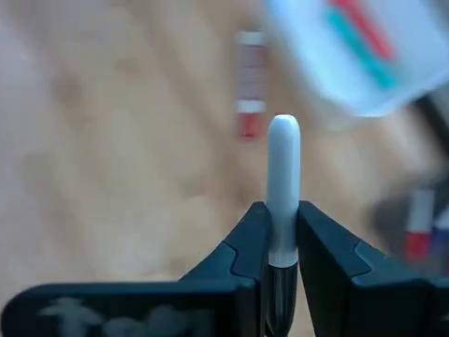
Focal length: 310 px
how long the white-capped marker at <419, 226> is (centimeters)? 8
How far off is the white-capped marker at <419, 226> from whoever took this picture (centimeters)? 34
